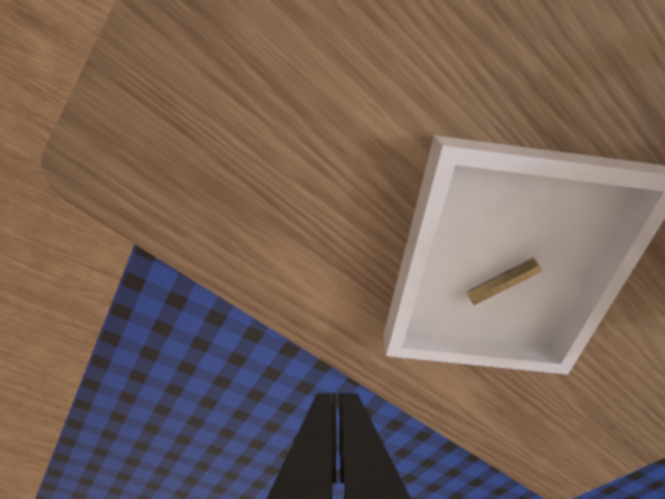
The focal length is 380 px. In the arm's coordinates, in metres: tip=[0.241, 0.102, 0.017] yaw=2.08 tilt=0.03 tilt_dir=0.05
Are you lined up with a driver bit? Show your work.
Driver bit: at (504, 281)
Where the gripper would land: (337, 263)
Gap right in the picture ≈ 0.082 m
Gap up in the picture ≈ -0.005 m
Picture right, in the arm's axes = (cos(yaw), sin(yaw)) = (cos(2.08), sin(2.08)) = (-0.487, 0.873)
Picture up, in the arm's axes = (-sin(yaw), cos(yaw)) = (-0.873, -0.487)
Move = gap right × picture right + gap up × picture up = 0.082 × (-0.487, 0.873) + (-0.005) × (-0.873, -0.487) = (-0.036, 0.074) m
New position = tip + move = (0.241, 0.102) + (-0.036, 0.074) = (0.205, 0.176) m
Distance to move = √((-0.036)² + 0.074²) = 0.082 m
Lined up (within 0.02 m)? 0.082 ≥ 0.02, so no
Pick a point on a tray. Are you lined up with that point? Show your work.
Tray: at (509, 234)
Where the gripper would land: (337, 263)
Gap right in the picture ≈ 0.082 m
Gap up in the picture ≈ 0.018 m
Picture right, in the arm's axes = (cos(yaw), sin(yaw)) = (cos(2.08), sin(2.08)) = (-0.487, 0.873)
Picture up, in the arm's axes = (-sin(yaw), cos(yaw)) = (-0.873, -0.487)
Move = gap right × picture right + gap up × picture up = 0.082 × (-0.487, 0.873) + 0.018 × (-0.873, -0.487) = (-0.056, 0.063) m
New position = tip + move = (0.241, 0.102) + (-0.056, 0.063) = (0.185, 0.165) m
Distance to move = √((-0.056)² + 0.063²) = 0.084 m
Lined up (within 0.02 m)? 0.084 ≥ 0.02, so no
